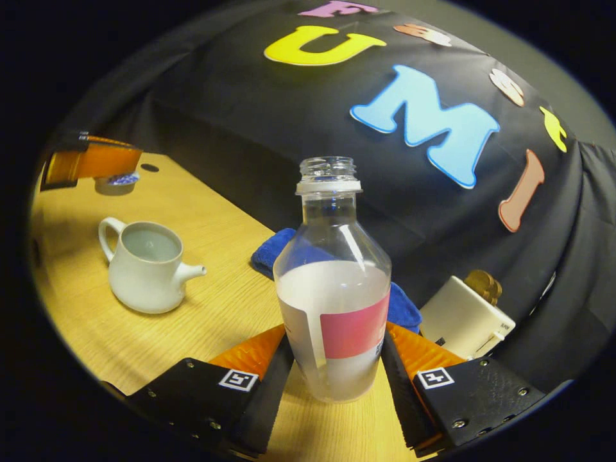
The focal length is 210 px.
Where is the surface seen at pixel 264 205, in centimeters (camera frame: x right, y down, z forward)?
(-10.3, -6.9, 46.8)

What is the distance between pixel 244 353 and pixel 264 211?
40.8 centimetres

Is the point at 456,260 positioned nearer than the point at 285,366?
No

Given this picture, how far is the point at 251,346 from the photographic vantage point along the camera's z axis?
10.2 cm

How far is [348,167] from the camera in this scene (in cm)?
9.2

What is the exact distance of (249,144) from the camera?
17.13 inches

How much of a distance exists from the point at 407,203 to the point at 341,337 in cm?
41.0

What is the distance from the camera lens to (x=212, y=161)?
18.33 inches

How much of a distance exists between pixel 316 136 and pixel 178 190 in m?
0.359

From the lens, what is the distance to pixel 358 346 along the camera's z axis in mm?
87

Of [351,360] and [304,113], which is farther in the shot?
[304,113]

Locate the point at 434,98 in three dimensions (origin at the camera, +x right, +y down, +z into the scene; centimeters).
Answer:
(30.8, -40.1, 34.1)

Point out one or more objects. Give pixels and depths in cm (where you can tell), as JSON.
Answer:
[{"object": "white toaster", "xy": [465, 317], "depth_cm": 24.8}, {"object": "blue cloth", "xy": [273, 254]}, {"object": "water bottle", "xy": [333, 282]}, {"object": "wooden table", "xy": [212, 308], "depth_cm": 19.7}, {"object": "white teapot", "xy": [146, 266]}]

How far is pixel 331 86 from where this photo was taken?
1.222 feet

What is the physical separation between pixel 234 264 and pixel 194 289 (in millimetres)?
99

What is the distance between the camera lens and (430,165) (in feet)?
1.258

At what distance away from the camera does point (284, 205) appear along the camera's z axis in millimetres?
460
